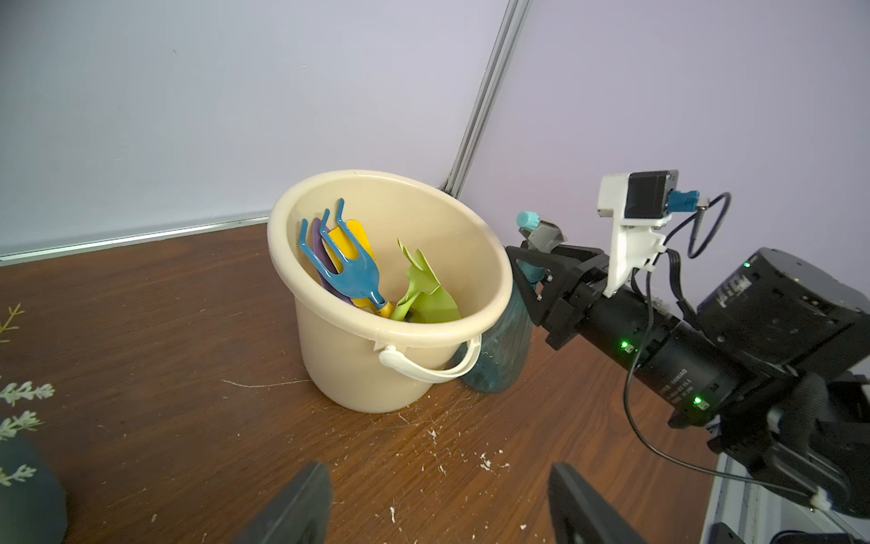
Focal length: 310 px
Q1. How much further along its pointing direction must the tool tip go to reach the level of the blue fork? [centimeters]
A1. Around 22.7 cm

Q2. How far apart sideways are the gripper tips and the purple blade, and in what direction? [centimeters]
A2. Left 11.1 cm

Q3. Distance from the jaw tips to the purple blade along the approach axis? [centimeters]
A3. Around 21.6 cm

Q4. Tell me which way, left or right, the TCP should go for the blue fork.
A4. Left

